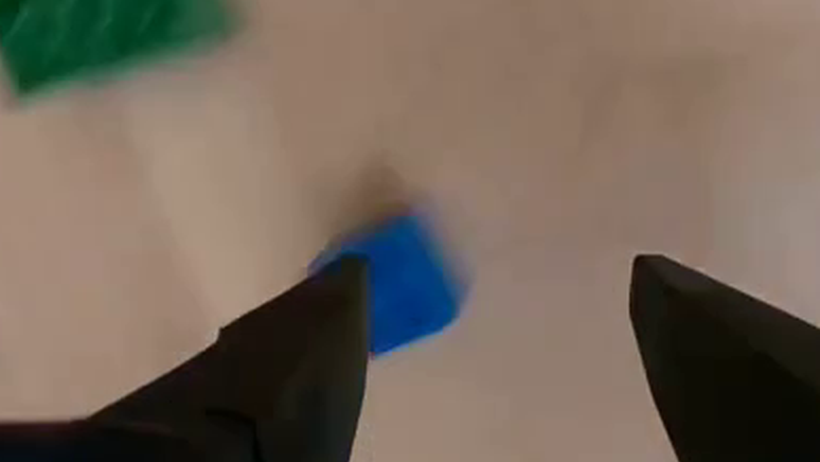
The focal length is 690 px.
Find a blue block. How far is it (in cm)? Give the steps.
Position in the image: (412, 280)
Endpoints: (361, 233), (421, 336)
Apparent size = sqrt((421 - 361)^2 + (336 - 233)^2) = 119 px
Real size ≈ 3.2 cm
Depth = focal length * real size / apparent size = 690 * 3.2 / 119 = 18.6 cm
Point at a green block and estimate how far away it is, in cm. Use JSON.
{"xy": [119, 7], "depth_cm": 16.7}
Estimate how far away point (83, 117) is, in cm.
20.9
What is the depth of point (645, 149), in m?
0.175
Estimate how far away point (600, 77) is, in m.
0.172
